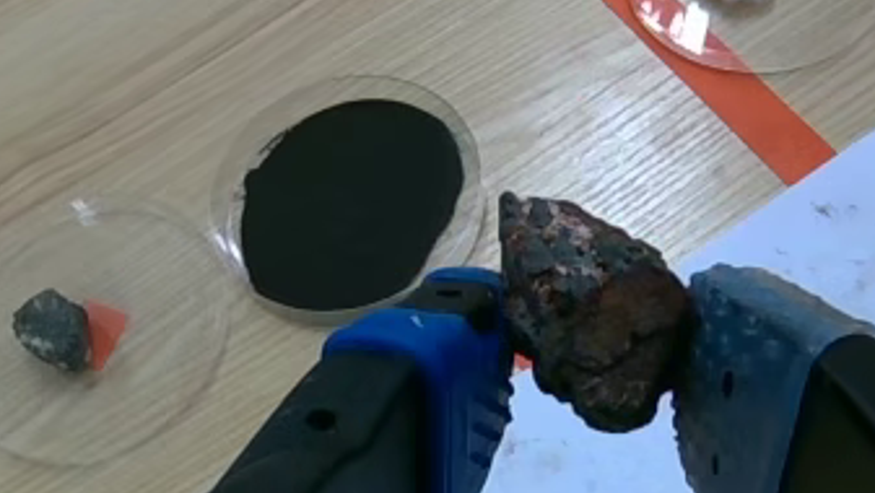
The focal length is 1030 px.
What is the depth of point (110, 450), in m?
0.305
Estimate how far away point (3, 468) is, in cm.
30.7
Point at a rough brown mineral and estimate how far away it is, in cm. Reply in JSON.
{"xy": [598, 315], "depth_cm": 14.1}
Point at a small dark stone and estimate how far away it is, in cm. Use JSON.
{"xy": [50, 323], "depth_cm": 30.5}
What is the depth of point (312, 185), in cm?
33.3
